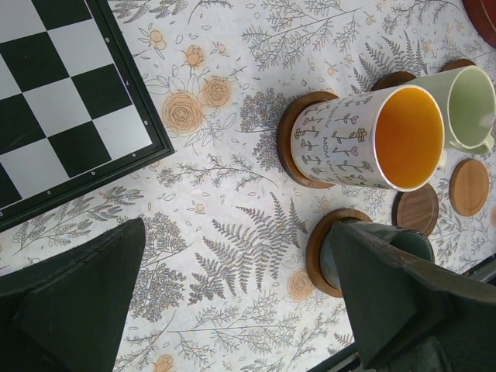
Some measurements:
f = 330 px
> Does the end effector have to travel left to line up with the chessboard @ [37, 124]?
Yes.
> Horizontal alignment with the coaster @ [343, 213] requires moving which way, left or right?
right
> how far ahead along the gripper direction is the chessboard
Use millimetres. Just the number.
116
